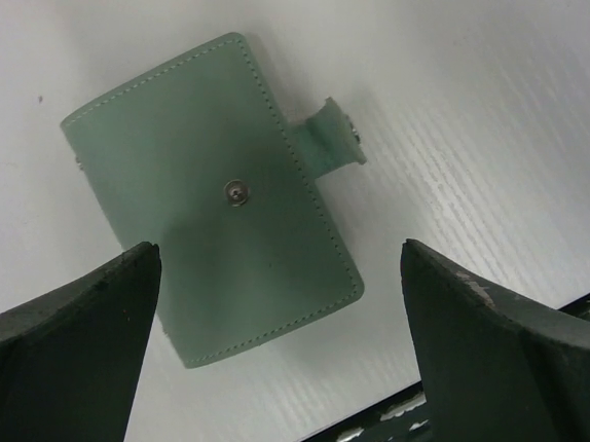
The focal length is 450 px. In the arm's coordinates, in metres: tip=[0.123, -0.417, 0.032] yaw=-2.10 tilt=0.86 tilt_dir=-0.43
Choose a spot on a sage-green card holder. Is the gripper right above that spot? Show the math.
Sage-green card holder: at (199, 167)
Going straight down, the gripper lands at: (280, 250)
Offset right in the image: about -0.028 m
Offset up in the image: about 0.030 m
Image right, in the arm's axes = (cos(yaw), sin(yaw)) = (cos(-2.10), sin(-2.10)) = (-0.505, -0.863)
Image up, in the arm's axes = (-sin(yaw), cos(yaw)) = (0.863, -0.505)
Move = offset right * image right + offset up * image up = -0.028 * (-0.505, -0.863) + 0.030 * (0.863, -0.505) = (0.040, 0.009) m
Goal = tip + move = (0.123, -0.417) + (0.040, 0.009) = (0.163, -0.408) m
Distance to move = sqrt(0.040^2 + 0.009^2) = 0.041 m
Lined up (within 0.02 m)? 0.041 >= 0.02, so no
